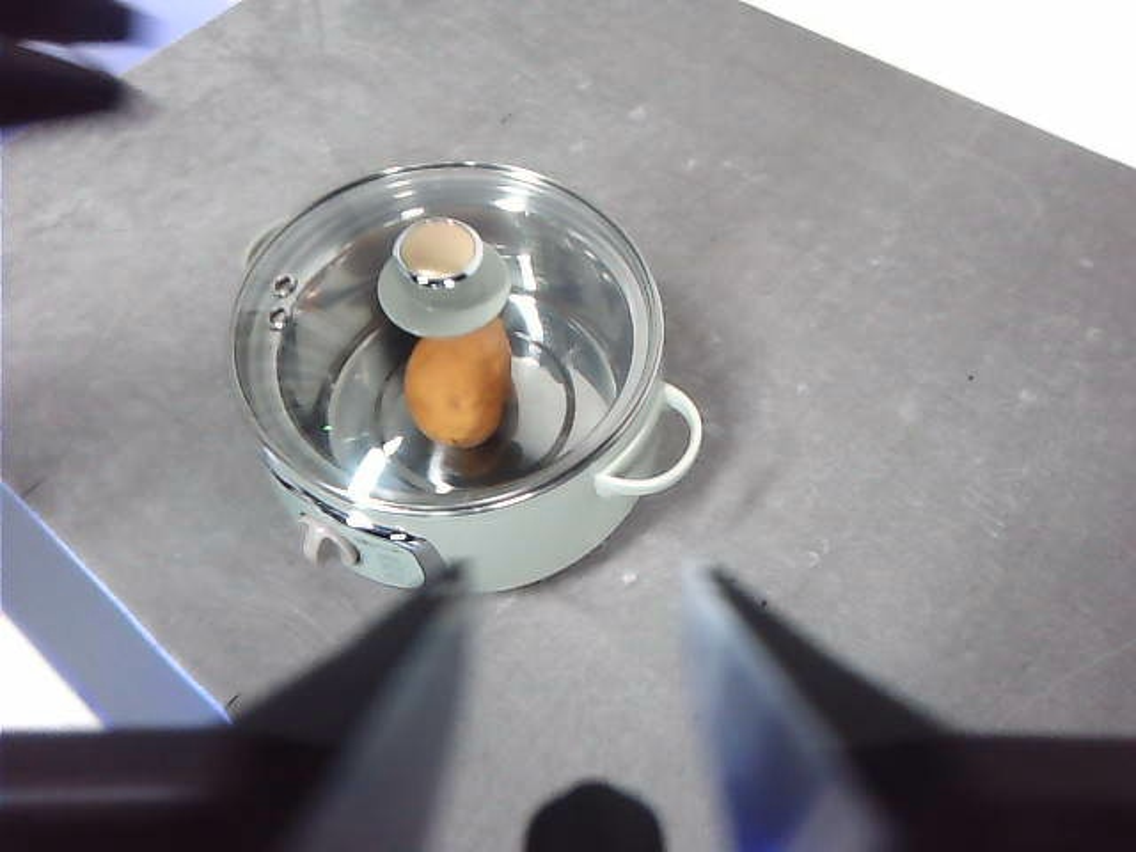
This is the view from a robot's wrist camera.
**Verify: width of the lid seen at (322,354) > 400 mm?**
No

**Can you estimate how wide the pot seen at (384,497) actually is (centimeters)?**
22.9 cm

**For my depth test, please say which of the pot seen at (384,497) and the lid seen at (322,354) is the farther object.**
The lid

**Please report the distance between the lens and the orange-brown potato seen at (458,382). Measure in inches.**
18.8 in

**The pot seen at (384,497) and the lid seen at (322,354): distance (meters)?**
0.152 m

